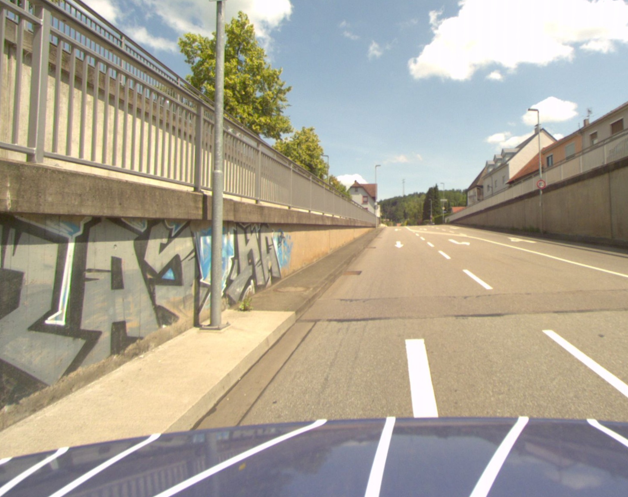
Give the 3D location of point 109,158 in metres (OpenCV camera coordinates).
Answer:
(-1.87, -0.87, 4.16)

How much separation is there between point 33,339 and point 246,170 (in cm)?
473

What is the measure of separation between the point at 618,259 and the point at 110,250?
1379cm

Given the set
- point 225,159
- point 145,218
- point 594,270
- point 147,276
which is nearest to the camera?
point 145,218

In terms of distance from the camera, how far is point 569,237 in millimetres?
19094

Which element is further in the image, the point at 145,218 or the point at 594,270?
the point at 594,270

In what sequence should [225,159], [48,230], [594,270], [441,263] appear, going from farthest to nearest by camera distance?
[441,263] > [594,270] > [225,159] > [48,230]

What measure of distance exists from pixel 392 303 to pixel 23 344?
18.3ft

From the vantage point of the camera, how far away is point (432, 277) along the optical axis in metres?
10.4

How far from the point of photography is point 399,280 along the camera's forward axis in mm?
10184

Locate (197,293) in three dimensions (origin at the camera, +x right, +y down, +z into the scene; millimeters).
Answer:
(-1473, 575, 5736)

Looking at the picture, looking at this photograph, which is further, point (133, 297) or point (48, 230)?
point (133, 297)

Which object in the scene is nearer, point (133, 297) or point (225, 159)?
point (133, 297)

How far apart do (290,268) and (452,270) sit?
4889 mm

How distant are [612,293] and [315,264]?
28.0ft

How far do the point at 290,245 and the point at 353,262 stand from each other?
4.70 meters

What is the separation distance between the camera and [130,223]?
4.20 metres

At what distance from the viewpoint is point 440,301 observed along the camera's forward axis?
741 cm

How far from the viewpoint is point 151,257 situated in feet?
15.5

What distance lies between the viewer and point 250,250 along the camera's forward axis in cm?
755

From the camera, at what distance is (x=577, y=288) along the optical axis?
757 cm

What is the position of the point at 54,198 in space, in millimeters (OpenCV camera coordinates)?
(-1879, -391, 3392)

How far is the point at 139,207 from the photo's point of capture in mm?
4335
